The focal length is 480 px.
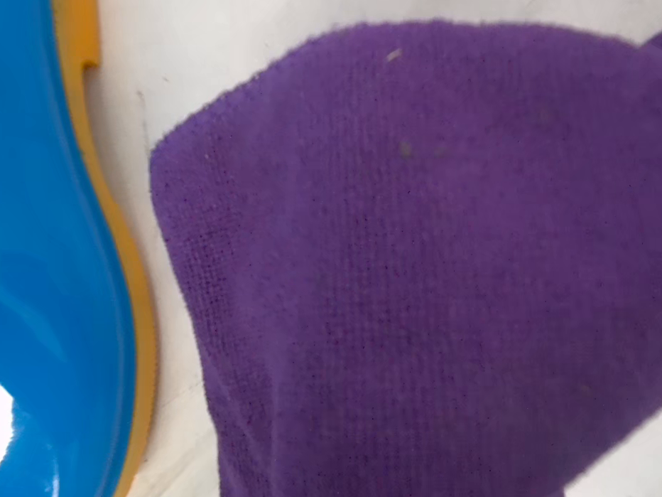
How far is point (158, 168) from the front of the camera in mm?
89

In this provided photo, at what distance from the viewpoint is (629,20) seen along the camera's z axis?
0.159 meters

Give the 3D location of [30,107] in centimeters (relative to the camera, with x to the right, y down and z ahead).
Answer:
(-10.0, -4.4, 16.5)

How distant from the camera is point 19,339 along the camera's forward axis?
15.1 cm

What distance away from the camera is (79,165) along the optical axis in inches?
6.94

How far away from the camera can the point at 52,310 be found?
0.515ft

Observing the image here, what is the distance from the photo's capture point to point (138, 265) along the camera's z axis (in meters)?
0.188

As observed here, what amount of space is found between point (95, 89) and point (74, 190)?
5.6 centimetres

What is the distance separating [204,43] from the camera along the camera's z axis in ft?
0.641

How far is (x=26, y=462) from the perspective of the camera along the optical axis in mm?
155

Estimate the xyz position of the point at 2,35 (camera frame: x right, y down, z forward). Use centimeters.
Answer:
(-10.7, -6.4, 16.2)

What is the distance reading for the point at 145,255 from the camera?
19.7cm

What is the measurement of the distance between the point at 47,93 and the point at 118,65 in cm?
4.0

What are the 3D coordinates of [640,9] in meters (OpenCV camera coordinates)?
(0.104, -0.075, 0.159)
